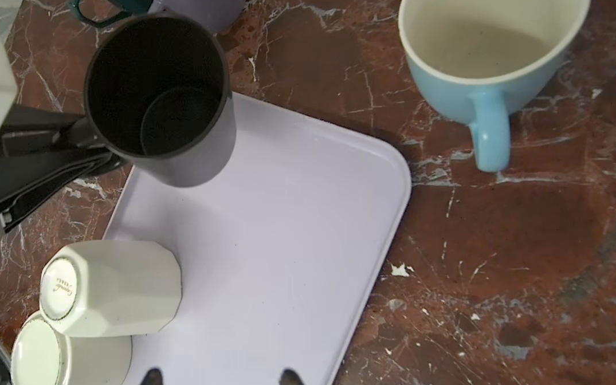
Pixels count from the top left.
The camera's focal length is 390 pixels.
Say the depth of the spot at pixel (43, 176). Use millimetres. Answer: Close to 177 millimetres.
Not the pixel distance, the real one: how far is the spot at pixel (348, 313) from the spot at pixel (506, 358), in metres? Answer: Best guess: 0.099 metres.
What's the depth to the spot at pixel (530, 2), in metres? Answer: That's 0.252 metres.
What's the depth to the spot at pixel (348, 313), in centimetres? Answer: Looks like 32.0 centimetres.
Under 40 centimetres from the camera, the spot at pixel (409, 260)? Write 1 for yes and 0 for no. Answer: 1
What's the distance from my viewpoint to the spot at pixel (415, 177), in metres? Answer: About 0.325 metres.
